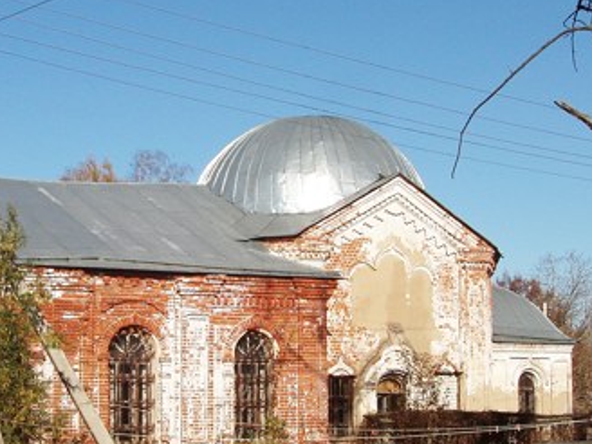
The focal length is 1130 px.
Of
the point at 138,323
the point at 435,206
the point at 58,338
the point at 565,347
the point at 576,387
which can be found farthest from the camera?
the point at 576,387

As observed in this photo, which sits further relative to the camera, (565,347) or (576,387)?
(576,387)

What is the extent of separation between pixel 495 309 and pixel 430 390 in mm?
7722

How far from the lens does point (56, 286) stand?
21.5m

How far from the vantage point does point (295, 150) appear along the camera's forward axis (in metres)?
28.2

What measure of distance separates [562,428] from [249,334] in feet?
24.3

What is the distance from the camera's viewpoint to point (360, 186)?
27.4 meters

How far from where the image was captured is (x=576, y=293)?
209ft

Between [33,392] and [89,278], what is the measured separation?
886cm

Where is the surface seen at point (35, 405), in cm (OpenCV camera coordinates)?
(-309, 218, 1317)

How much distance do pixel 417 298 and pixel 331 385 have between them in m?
3.02

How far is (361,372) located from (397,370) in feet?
3.53

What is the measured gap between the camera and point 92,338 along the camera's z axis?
21811 millimetres

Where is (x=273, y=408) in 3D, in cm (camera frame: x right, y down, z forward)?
(-47, 395, 2380)

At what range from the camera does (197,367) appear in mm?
23118

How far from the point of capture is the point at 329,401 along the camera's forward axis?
1000 inches

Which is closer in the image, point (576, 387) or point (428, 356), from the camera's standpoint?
point (428, 356)

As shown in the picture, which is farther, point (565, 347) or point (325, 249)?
point (565, 347)

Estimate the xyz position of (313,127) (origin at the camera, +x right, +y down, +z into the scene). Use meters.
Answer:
(0.43, -2.41, 29.06)

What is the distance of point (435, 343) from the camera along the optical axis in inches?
1060

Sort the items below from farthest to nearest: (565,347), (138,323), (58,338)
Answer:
(565,347) > (138,323) > (58,338)

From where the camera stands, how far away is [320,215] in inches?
1019

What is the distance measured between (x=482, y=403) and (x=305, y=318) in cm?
589
